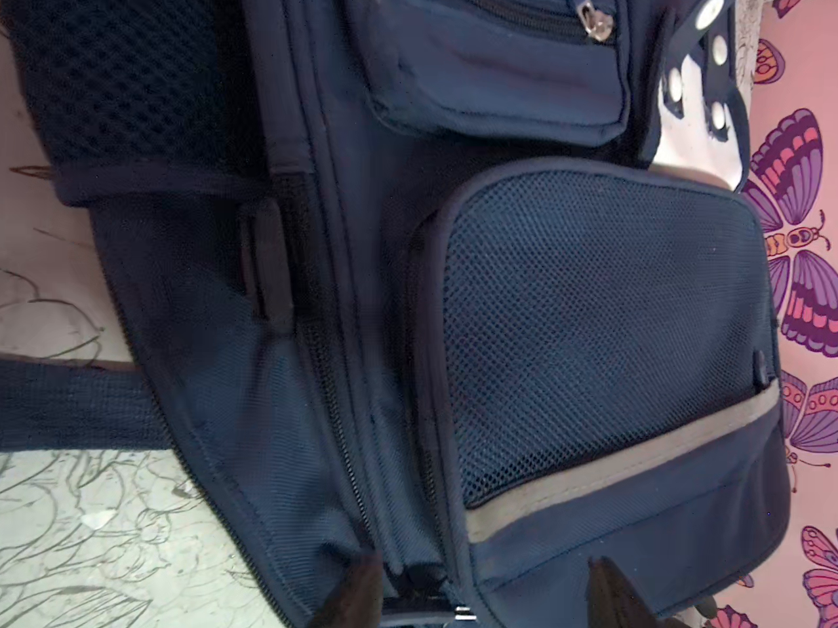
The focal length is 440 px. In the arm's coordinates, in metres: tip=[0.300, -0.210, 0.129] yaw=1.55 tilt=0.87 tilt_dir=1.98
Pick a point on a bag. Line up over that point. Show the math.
Bag: at (449, 322)
Where the gripper would land: (317, 480)
Error right in the picture ≈ 0.020 m
Error up in the picture ≈ 0.049 m
Picture right, in the arm's axes = (cos(yaw), sin(yaw)) = (cos(1.55), sin(1.55)) = (0.021, 1.000)
Picture up, in the arm's axes = (-sin(yaw), cos(yaw)) = (-1.000, 0.021)
Move = error right · picture right + error up · picture up = 0.020 · (0.021, 1.000) + 0.049 · (-1.000, 0.021) = (-0.049, 0.021) m
Goal = tip + move = (0.300, -0.210) + (-0.049, 0.021) = (0.251, -0.189) m
Distance to move = √((-0.049)² + 0.021²) = 0.053 m
Lined up to begin with (within 0.02 m)? 0.053 ≥ 0.02, so no
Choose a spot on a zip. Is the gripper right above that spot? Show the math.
Zip: at (584, 24)
Where the gripper would land: (317, 480)
Error right in the picture ≈ 0.098 m
Error up in the picture ≈ 0.149 m
Picture right, in the arm's axes = (cos(yaw), sin(yaw)) = (cos(1.55), sin(1.55)) = (0.021, 1.000)
Picture up, in the arm's axes = (-sin(yaw), cos(yaw)) = (-1.000, 0.021)
Move = error right · picture right + error up · picture up = 0.098 · (0.021, 1.000) + 0.149 · (-1.000, 0.021) = (-0.147, 0.101) m
Goal = tip + move = (0.300, -0.210) + (-0.147, 0.101) = (0.153, -0.109) m
Distance to move = √((-0.147)² + 0.101²) = 0.178 m
Lined up (within 0.02 m)? 0.178 ≥ 0.02, so no
